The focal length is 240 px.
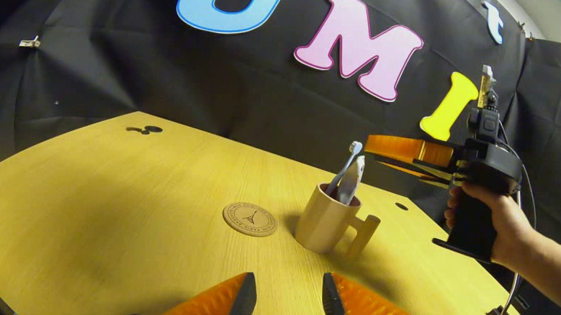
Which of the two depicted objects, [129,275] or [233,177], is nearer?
[129,275]

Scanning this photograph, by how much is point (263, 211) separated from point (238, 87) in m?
0.433

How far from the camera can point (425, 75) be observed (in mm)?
613

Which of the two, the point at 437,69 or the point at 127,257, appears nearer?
the point at 127,257

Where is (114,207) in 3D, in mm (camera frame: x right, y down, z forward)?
(-228, 71, 248)

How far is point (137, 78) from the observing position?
1.925 ft

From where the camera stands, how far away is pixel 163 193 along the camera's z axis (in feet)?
1.091

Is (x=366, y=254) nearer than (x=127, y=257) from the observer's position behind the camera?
No

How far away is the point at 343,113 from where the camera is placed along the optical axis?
2.240ft

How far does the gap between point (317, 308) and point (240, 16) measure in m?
0.722

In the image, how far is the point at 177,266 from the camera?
0.681ft

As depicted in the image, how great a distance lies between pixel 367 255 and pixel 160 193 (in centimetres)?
37.4

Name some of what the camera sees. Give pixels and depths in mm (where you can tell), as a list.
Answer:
- toothbrush [350,153]
- toothpaste tube [351,182]: 320 mm
- round coaster [250,219]: 351 mm
- wooden desktop [122,212]: 248 mm
- beige cup [324,224]: 321 mm

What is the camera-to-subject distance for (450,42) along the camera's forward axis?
1.807 feet

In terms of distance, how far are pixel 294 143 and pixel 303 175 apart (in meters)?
0.135

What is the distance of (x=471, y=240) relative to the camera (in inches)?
6.08

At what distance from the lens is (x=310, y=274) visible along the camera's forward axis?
268mm

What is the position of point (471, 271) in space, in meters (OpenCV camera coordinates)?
(0.515, 0.340, 0.385)
